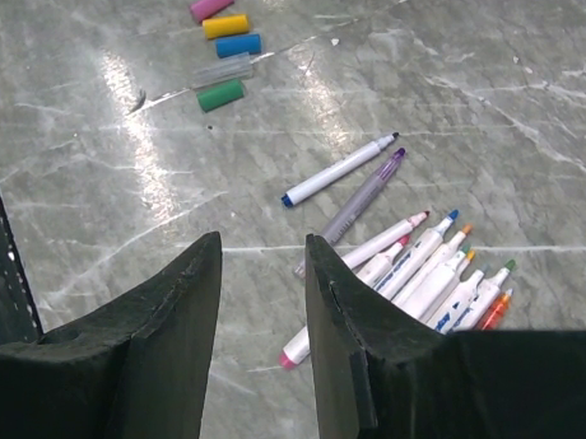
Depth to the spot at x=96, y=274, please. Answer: 33.3 centimeters
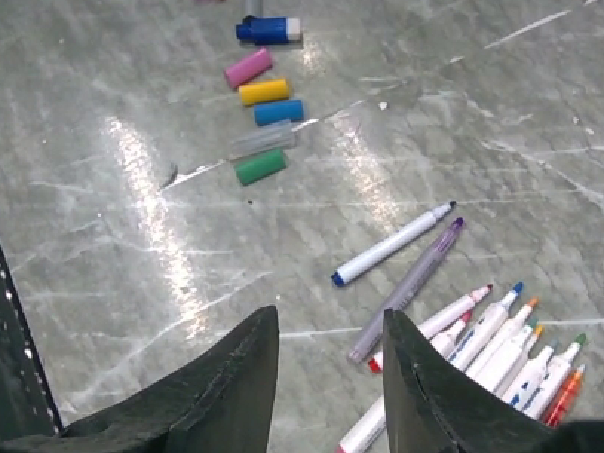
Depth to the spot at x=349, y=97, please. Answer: 37.4 centimeters
